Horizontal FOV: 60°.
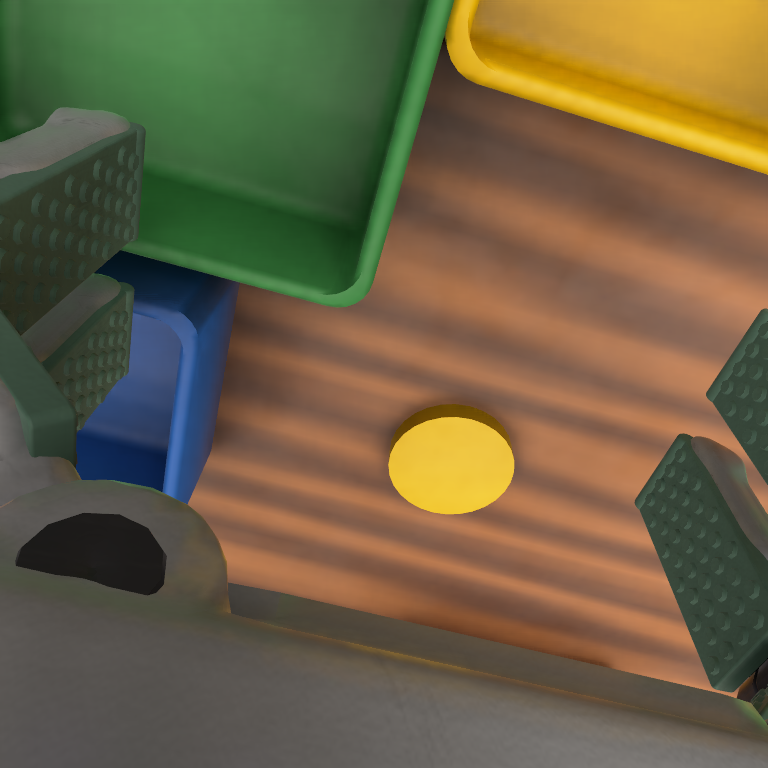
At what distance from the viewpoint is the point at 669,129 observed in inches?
4.62

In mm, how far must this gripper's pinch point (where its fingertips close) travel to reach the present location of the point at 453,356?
69

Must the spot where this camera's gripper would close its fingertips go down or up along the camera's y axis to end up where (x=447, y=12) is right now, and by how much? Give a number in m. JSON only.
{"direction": "up", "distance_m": 0.053}

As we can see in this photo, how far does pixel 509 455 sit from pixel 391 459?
0.037m

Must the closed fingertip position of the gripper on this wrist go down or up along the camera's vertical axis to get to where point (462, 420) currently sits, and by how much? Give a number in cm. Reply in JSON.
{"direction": "down", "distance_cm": 2.0}

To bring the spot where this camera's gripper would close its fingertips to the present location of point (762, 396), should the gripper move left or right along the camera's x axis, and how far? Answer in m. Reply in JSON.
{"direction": "right", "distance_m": 0.057}

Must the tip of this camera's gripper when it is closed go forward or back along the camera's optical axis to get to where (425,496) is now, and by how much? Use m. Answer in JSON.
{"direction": "forward", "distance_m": 0.086}

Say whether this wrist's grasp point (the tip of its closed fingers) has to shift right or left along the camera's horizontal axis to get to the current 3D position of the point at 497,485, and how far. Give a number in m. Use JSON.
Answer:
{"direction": "right", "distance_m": 0.028}

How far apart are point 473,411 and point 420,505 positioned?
3.9 centimetres

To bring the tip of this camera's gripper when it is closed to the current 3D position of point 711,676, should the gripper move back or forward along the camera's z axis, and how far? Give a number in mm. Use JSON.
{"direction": "back", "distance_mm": 18}

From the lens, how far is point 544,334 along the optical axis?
0.627ft

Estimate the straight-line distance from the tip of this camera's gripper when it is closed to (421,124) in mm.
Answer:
64

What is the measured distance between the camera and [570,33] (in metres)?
0.146

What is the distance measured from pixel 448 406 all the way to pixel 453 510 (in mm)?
38

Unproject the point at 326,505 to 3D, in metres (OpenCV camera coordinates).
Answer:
(-0.020, 0.043, 0.232)

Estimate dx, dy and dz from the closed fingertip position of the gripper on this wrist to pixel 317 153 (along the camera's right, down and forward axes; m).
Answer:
(-0.025, -0.048, 0.035)

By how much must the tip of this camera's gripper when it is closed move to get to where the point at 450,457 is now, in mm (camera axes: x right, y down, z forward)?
(12, 31, 76)

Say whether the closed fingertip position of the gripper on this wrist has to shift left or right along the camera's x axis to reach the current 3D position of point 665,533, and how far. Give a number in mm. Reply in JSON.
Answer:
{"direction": "right", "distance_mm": 48}

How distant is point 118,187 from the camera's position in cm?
10.5

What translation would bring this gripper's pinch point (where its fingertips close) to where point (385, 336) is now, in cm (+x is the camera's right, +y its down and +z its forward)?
(-0.8, -0.5, 6.6)
